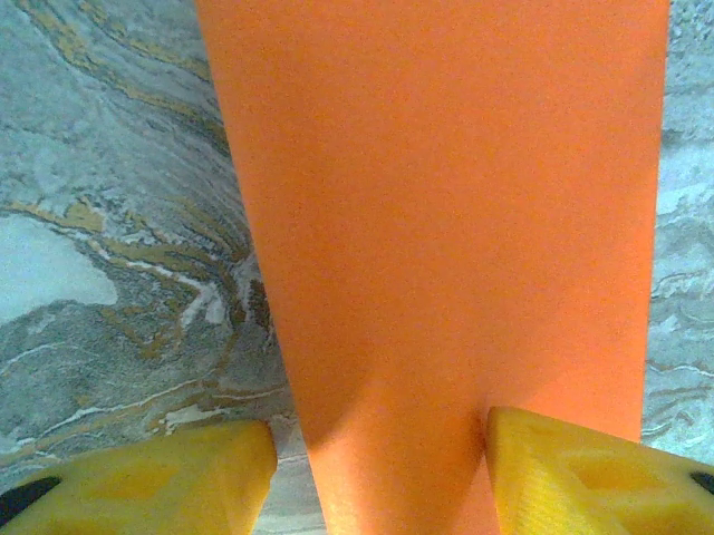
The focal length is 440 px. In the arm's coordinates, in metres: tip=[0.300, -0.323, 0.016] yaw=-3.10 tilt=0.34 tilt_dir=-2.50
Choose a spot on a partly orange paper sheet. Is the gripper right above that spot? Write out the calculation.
Partly orange paper sheet: pixel (444, 158)
Going straight down, the gripper lands at: (368, 432)
Gap right in the image ≈ 0.015 m
Gap up in the image ≈ 0.056 m
Image right, in the arm's axes = (cos(yaw), sin(yaw)) = (cos(-3.10), sin(-3.10)) = (-0.999, -0.042)
Image up, in the arm's axes = (-sin(yaw), cos(yaw)) = (0.042, -0.999)
Move = gap right × image right + gap up × image up = 0.015 × (-0.999, -0.042) + 0.056 × (0.042, -0.999) = (-0.013, -0.057) m
Goal = tip + move = (0.300, -0.323) + (-0.013, -0.057) = (0.287, -0.380) m
Length of the move = √((-0.013)² + (-0.057)²) = 0.058 m
Lined up (within 0.02 m)? 0.058 ≥ 0.02, so no
